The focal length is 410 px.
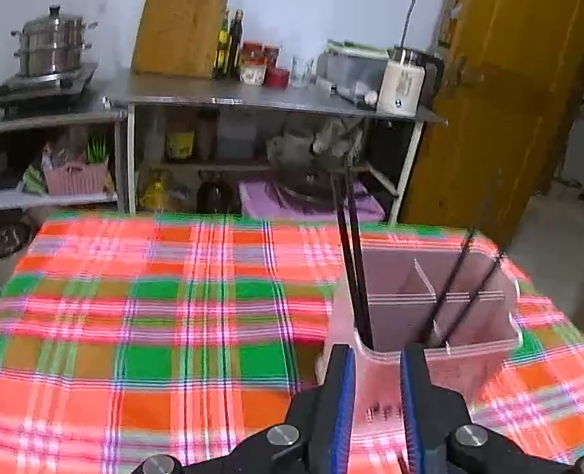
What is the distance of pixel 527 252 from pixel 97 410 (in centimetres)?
243.5

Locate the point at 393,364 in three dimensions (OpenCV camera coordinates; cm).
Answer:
(6.9, 9.1, 27.2)

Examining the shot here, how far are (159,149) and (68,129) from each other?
432 millimetres

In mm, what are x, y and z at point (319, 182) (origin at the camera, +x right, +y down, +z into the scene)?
(100, -206, 1538)

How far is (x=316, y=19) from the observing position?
154.8 cm

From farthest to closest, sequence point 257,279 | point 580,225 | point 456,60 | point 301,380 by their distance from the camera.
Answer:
point 580,225 > point 456,60 > point 257,279 > point 301,380

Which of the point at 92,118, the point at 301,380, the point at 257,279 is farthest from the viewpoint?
the point at 92,118

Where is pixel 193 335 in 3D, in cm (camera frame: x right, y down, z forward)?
(-10.2, 9.7, 39.8)

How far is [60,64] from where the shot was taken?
1093 millimetres

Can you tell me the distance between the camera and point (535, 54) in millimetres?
1478

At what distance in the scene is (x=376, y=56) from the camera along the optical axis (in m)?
1.431

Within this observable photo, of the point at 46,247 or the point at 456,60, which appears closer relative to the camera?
the point at 46,247

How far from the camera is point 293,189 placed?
1.485 metres

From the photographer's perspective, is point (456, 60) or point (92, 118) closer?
point (92, 118)

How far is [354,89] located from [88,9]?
44.74 inches

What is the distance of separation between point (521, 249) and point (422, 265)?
7.293 feet

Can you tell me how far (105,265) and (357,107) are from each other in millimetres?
1097

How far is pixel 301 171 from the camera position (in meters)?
1.591

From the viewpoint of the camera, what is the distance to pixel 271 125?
167.2cm

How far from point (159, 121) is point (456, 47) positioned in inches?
46.29

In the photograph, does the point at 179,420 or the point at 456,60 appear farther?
the point at 456,60

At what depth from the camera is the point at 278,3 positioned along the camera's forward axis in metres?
1.473

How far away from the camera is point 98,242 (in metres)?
0.529
